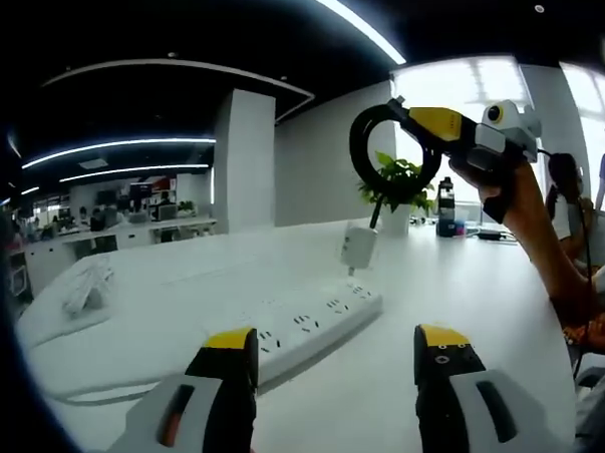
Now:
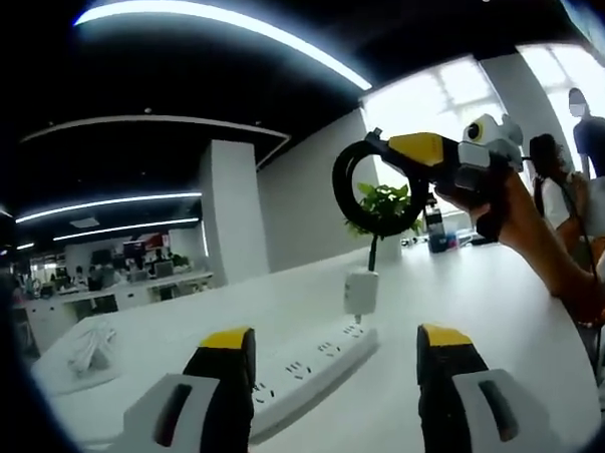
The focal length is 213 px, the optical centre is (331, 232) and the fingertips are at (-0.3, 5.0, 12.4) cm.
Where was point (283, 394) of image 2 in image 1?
[289, 346]
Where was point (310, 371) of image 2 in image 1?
[318, 325]
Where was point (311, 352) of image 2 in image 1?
[319, 306]
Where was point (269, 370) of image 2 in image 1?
[275, 320]
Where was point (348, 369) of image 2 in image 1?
[352, 329]
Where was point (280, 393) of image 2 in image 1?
[286, 344]
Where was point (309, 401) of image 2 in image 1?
[317, 353]
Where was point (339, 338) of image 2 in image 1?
[347, 296]
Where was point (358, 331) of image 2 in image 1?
[366, 293]
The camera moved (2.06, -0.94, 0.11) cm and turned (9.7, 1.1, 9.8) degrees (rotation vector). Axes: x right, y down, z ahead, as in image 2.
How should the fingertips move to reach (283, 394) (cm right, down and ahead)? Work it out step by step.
Match in image 1: (289, 346)
Lens distortion: too large to triangulate
Estimated depth ≈ 13.8 cm
Right of the camera ≈ -4.0 cm
Down from the camera ≈ 13.7 cm
From the fingertips = (right, down, depth) - fingertips = (-4.0, 13.7, 13.8) - (-0.3, 5.0, 12.4) = (-3.7, 8.7, 1.4) cm
Between the fingers? no
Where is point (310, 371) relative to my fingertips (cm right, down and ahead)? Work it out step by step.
Match in image 1: (318, 325)
Lens distortion: too large to triangulate
Estimated depth ≈ 17.0 cm
Right of the camera ≈ -2.0 cm
Down from the camera ≈ 13.2 cm
From the fingertips = (right, down, depth) - fingertips = (-2.0, 13.2, 17.0) - (-0.3, 5.0, 12.4) = (-1.7, 8.2, 4.6) cm
Between the fingers? no
